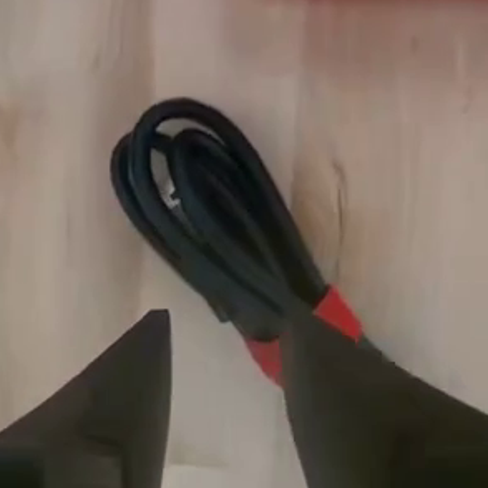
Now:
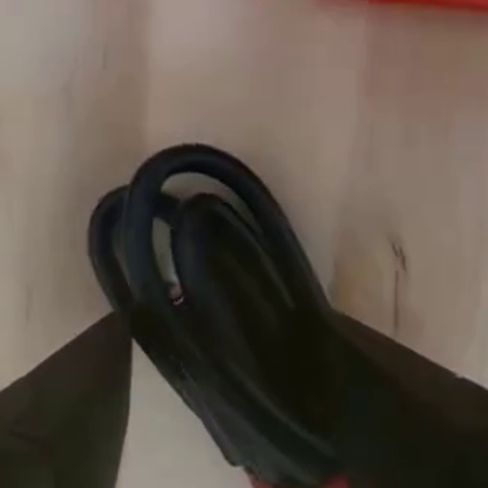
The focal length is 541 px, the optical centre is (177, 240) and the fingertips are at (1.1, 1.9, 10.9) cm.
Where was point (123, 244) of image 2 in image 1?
[132, 169]
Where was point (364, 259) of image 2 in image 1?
[314, 177]
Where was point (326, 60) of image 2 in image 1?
[276, 37]
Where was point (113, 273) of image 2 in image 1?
[128, 192]
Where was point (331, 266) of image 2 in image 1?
[291, 183]
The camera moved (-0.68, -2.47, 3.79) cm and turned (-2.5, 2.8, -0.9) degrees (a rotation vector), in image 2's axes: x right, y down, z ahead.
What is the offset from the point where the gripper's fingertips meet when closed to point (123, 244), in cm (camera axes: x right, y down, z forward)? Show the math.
Same point in image 1: (132, 169)
Lens distortion: small
With the camera's turn undone = (132, 169) rotated by (2.5, -2.8, 0.9) degrees = (106, 143)
Shift in y = 143 - 244 = -101 px
Pixels from centre = 143 - 240 = -97 px
Depth = (focal length · move down - pixels from centre · move ahead) / shift = (541 · (-2.47) - (-97) · 3.79) / (-101) = (-1336.27 - (-367.63)) / (-101) = -968.64 / (-101) = 9.6 cm
Right of the camera = (x - centre x) · depth / focal length = (123 - 177) · 9.6 / 541 = -1.0 cm
Down from the camera = (y - centre y) · depth / focal length = (244 - 240) · 9.6 / 541 = 0.1 cm
Offset = (right, down, depth) - fingertips = (-1.0, 0.1, 9.6) - (1.1, 1.9, 10.9) = (-2.1, -1.8, -1.3) cm
If I closed now, would that point be between the fingertips? no
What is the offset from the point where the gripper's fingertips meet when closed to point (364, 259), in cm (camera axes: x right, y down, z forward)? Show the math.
Same point in image 1: (314, 177)
Lens distortion: small
With the camera's turn undone = (314, 177) rotated by (2.5, -2.8, 0.9) degrees = (288, 156)
Shift in y = 156 - 259 = -103 px
Pixels from centre = 156 - 240 = -84 px
Depth = (focal length · move down - pixels from centre · move ahead) / shift = (541 · (-2.47) - (-84) · 3.79) / (-103) = (-1336.27 - (-318.36)) / (-103) = -1017.91 / (-103) = 9.9 cm
Right of the camera = (x - centre x) · depth / focal length = (364 - 177) · 9.9 / 541 = 3.4 cm
Down from the camera = (y - centre y) · depth / focal length = (259 - 240) · 9.9 / 541 = 0.3 cm
Offset = (right, down, depth) - fingertips = (3.4, 0.3, 9.9) - (1.1, 1.9, 10.9) = (2.3, -1.6, -1.0) cm
If I closed now, would that point be between the fingertips? maybe
